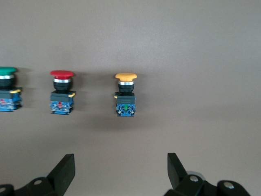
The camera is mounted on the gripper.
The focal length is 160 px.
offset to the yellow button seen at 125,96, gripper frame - Right 0.002 m, up 0.049 m and forward 0.133 m.
